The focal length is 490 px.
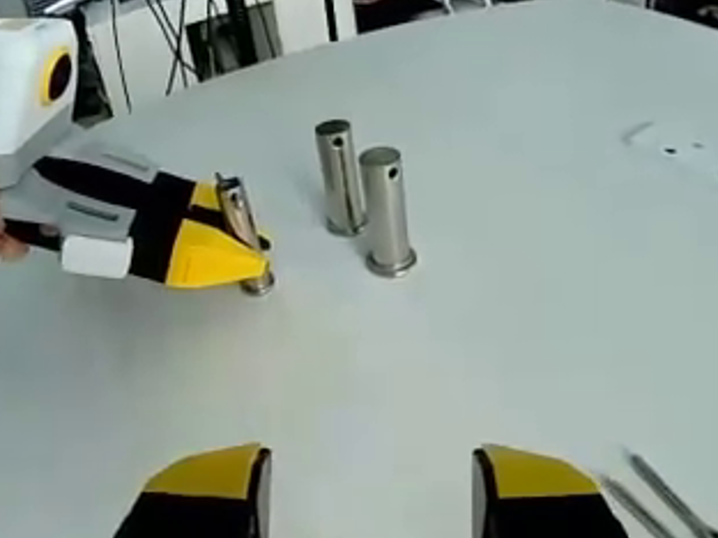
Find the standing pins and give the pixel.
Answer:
(353, 198)

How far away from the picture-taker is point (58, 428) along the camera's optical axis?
0.626 ft

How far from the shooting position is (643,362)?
0.187 m

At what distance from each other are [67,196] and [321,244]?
0.141 m

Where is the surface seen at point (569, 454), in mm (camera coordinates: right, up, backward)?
(79, -71, -163)

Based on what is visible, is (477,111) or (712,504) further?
(477,111)

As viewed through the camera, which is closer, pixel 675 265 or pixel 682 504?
pixel 682 504

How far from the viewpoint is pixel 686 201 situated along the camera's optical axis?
0.881 ft

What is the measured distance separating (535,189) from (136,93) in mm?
1960

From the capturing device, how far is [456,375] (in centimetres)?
19.9

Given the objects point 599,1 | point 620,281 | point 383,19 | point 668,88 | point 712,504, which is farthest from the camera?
point 383,19

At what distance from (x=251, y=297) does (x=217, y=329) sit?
0.026 metres

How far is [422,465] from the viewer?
0.169 m

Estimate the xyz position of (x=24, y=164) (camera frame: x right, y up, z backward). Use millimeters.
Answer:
(-146, 43, -173)

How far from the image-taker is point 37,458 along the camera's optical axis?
0.177m

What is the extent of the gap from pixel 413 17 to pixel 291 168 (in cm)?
220.7

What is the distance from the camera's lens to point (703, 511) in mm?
130

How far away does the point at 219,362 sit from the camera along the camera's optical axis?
218mm
